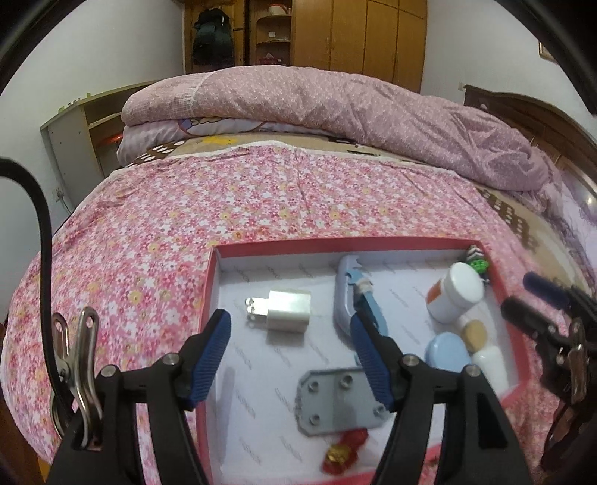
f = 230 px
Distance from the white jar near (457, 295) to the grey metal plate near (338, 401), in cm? approx 11.9 centimetres
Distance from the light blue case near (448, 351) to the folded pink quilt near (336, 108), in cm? approx 59.4 centimetres
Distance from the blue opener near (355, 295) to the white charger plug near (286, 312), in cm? approx 5.5 centimetres
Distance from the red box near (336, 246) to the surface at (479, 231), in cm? approx 27.3 centimetres
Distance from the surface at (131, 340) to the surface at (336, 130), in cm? approx 62.3 centimetres
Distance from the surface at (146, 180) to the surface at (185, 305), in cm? approx 28.4 centimetres
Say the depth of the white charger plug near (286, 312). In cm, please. It's 14.5 centimetres away.
